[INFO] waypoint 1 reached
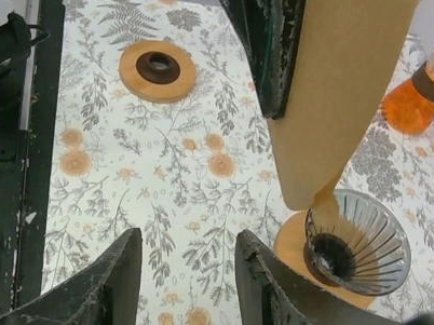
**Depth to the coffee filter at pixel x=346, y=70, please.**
About 117 mm.

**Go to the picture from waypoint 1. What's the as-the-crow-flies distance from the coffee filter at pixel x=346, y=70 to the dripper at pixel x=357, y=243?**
They're about 377 mm apart.

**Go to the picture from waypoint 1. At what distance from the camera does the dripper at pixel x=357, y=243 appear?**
It's 458 mm away.

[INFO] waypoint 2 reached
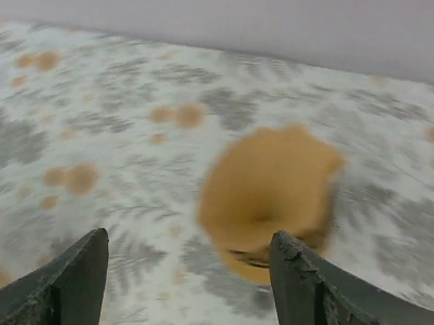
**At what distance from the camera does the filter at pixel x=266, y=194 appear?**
That's 362 mm.

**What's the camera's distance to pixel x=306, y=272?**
Estimated at 104 mm.

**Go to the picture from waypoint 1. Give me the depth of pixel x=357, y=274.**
Around 441 mm.

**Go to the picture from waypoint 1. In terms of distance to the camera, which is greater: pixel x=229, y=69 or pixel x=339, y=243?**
That's pixel x=229, y=69.

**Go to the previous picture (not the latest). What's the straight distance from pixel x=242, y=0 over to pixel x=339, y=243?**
About 359 mm.

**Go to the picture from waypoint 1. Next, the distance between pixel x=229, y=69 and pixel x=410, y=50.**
Looks like 416 mm.

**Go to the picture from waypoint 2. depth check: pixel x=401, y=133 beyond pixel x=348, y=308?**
Yes.

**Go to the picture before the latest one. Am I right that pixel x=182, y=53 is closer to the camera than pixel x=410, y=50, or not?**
Yes.

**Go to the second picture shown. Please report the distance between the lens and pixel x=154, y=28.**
635 mm or so.

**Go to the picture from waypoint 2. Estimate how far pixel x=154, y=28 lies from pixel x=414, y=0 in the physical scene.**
About 344 mm apart.

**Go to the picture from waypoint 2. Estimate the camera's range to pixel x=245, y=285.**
Its depth is about 491 mm.

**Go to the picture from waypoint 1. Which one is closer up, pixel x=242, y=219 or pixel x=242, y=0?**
Pixel x=242, y=0 is closer.

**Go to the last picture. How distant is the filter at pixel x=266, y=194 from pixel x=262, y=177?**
approx 15 mm

